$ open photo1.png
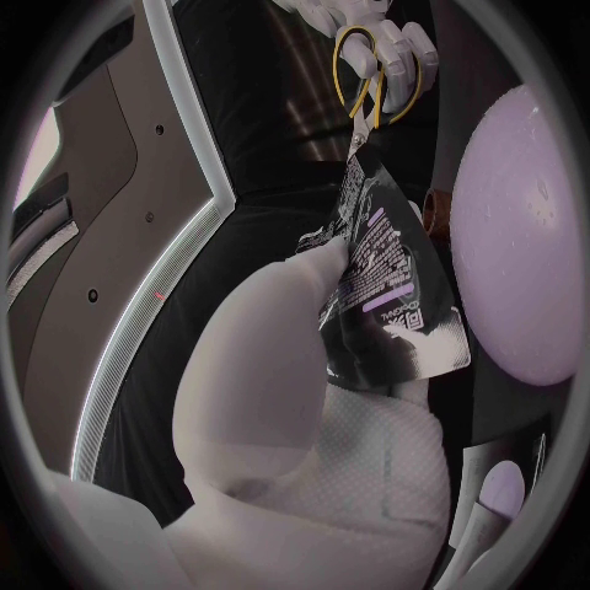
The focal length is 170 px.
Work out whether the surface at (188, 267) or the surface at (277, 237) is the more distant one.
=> The surface at (188, 267).
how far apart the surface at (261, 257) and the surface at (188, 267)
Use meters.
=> About 0.770 m.
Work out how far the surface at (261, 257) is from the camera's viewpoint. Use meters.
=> About 1.031 m.
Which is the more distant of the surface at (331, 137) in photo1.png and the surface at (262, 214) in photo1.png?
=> The surface at (262, 214) in photo1.png.
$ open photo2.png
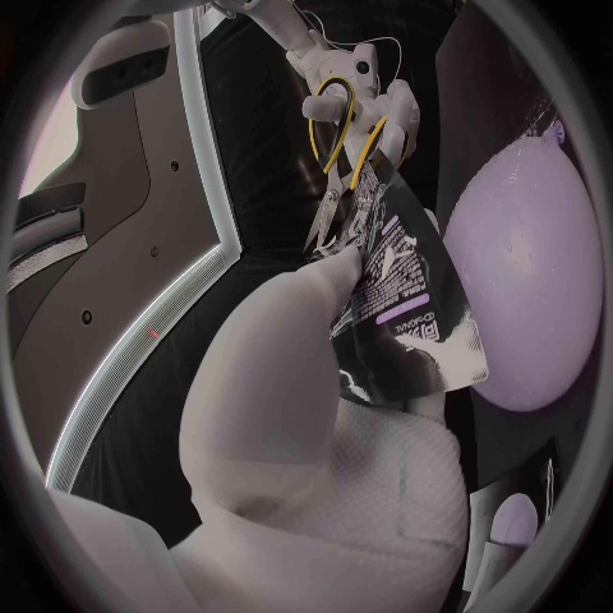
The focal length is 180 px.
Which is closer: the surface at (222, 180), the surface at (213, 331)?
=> The surface at (213, 331).
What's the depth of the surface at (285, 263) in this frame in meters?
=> About 1.389 m.
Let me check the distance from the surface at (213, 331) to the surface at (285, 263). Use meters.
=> About 0.693 m.
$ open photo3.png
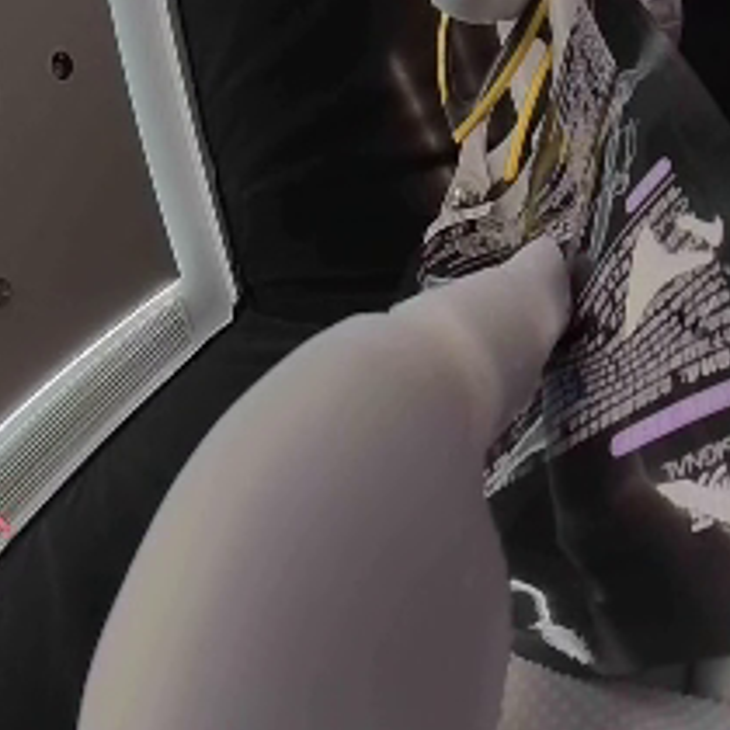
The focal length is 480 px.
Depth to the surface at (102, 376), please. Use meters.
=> About 1.394 m.
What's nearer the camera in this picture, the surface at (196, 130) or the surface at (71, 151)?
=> The surface at (71, 151).
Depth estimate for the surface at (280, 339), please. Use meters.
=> About 1.578 m.
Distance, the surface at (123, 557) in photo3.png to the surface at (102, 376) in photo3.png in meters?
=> About 0.561 m.
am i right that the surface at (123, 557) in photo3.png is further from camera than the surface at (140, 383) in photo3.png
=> No.
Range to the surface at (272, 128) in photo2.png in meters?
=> About 0.972 m.
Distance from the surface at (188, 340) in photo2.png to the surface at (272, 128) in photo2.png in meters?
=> About 1.353 m.
